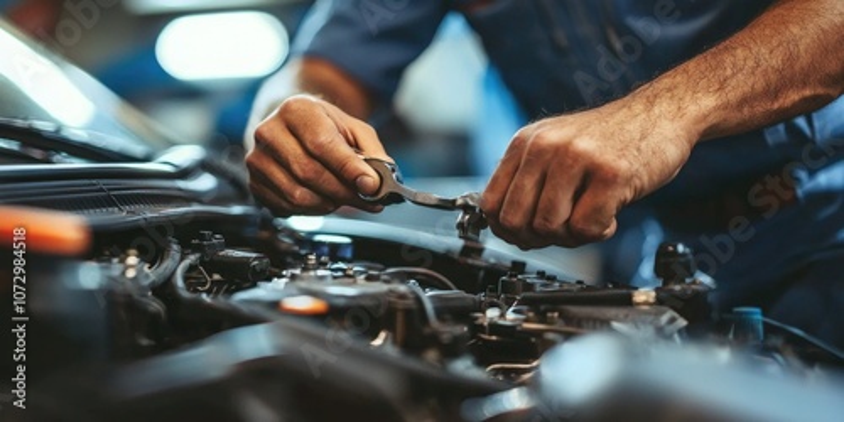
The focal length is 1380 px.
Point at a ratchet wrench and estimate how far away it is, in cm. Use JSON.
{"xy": [427, 200], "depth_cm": 113.7}
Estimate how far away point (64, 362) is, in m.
0.822
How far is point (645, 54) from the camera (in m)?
1.422
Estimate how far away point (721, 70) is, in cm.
122.7
